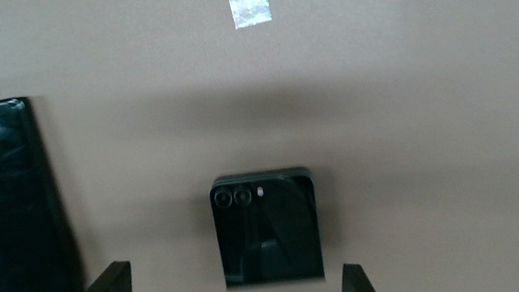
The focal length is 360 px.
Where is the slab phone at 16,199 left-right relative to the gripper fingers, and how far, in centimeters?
Left 16 cm

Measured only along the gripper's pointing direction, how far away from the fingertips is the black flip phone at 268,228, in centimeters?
7 cm

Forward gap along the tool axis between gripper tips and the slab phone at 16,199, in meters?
0.09 m

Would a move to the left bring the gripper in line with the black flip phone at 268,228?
No

